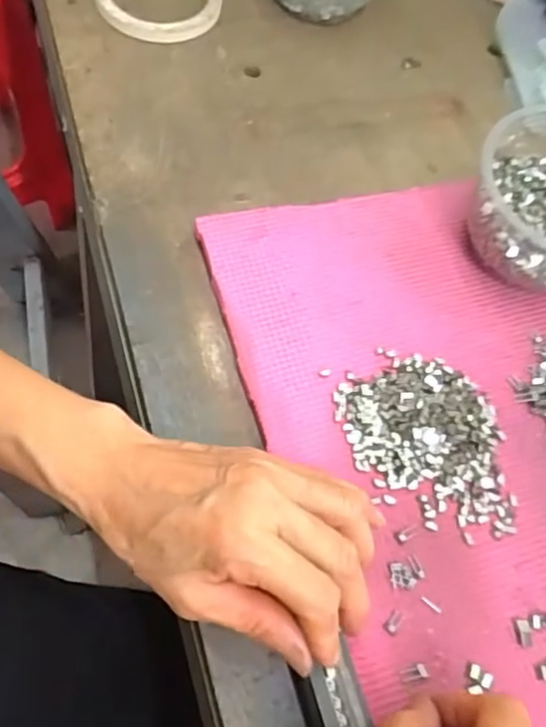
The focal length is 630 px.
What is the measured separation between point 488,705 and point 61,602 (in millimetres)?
349

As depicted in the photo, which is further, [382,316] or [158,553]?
[382,316]

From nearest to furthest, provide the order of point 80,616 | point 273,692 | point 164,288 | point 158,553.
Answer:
1. point 158,553
2. point 273,692
3. point 164,288
4. point 80,616

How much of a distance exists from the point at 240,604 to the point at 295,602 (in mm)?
28

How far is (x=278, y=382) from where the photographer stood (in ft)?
1.20

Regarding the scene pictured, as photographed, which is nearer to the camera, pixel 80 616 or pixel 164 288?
pixel 164 288

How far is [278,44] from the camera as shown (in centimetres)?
51.5

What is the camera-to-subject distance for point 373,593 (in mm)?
323

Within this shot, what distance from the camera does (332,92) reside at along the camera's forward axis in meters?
0.50

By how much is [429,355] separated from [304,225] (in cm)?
11.2

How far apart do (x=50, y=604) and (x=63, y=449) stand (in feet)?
0.89

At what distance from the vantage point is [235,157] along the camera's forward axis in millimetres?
446

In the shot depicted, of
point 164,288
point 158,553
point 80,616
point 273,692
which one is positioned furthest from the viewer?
point 80,616

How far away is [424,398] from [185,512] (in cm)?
16.9

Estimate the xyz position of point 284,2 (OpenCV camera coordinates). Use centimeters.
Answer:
(0.6, -28.4, 51.9)

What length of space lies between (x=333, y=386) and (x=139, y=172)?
0.640 feet

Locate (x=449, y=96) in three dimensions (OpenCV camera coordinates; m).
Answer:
(0.130, -0.202, 0.515)

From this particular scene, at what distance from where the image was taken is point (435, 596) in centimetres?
33.0

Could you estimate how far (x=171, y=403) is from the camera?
1.166 feet

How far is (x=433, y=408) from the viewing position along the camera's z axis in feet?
1.21

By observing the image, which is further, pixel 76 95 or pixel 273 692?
pixel 76 95

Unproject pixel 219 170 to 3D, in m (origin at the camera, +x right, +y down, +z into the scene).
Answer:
(-0.038, -0.131, 0.436)

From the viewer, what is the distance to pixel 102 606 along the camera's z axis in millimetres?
506
